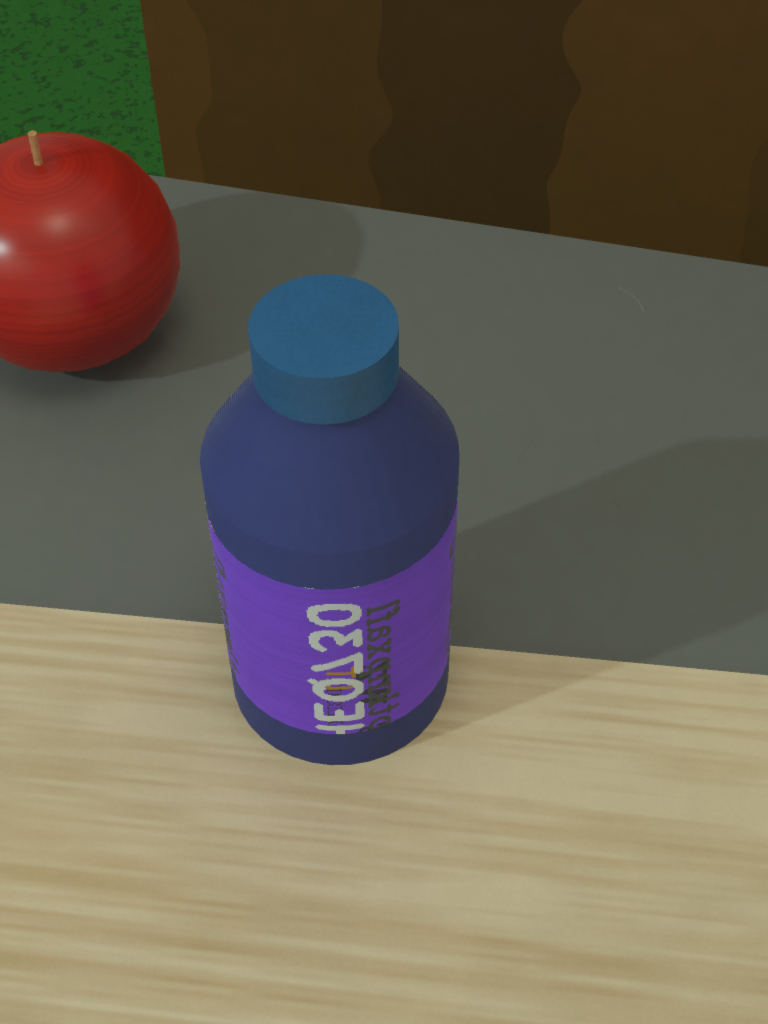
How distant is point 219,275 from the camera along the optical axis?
0.50 metres

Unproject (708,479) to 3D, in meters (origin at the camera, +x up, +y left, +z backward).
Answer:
(0.010, -0.095, -0.437)

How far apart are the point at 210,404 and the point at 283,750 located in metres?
0.13

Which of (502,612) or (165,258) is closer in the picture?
(502,612)

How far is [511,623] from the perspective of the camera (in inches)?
15.93

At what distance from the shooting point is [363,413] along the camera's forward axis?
298mm

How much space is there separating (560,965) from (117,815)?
0.368 feet

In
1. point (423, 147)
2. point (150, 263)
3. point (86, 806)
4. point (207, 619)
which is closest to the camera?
point (86, 806)

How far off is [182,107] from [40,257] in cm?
37.8

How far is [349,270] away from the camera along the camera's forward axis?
19.56 inches

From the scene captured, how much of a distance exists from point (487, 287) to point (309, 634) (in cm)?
19.6

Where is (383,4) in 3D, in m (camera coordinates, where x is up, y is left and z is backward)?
(0.237, 0.000, -0.696)

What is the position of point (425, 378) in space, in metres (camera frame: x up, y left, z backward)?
(0.042, -0.013, -0.464)

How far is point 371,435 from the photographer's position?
0.992 ft

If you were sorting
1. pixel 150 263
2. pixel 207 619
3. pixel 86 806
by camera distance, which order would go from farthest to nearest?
1. pixel 150 263
2. pixel 207 619
3. pixel 86 806

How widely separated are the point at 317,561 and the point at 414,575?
0.083 ft

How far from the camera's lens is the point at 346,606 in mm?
322

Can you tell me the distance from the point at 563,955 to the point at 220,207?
28.9 centimetres

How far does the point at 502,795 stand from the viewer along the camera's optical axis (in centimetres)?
36.8

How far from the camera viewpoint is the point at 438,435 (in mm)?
319

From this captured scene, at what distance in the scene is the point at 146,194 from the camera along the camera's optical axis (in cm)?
43.6

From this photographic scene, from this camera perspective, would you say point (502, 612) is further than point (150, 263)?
No

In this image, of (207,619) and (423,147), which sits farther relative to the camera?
(423,147)
